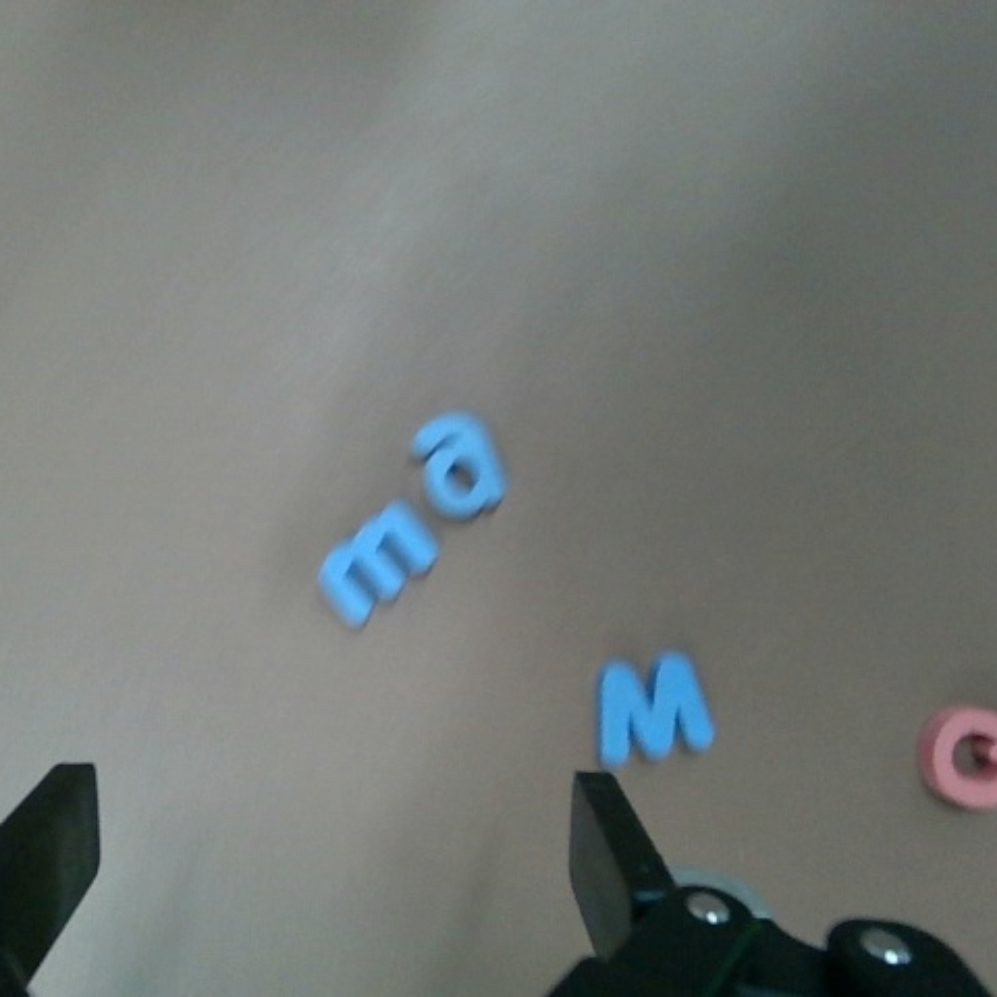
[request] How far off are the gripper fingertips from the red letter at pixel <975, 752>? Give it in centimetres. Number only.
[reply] 24
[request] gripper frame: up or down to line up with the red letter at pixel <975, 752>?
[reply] down
